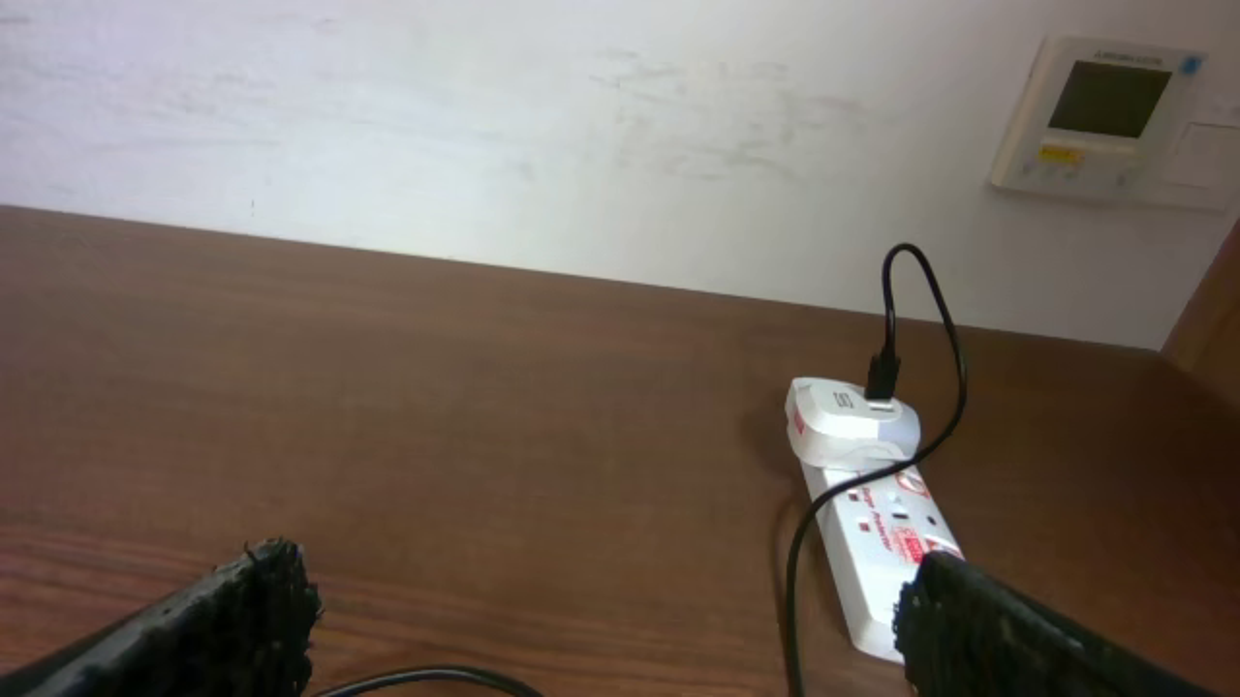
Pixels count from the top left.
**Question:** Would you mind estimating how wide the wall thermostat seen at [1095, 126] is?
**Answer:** Around 5.5 in across.

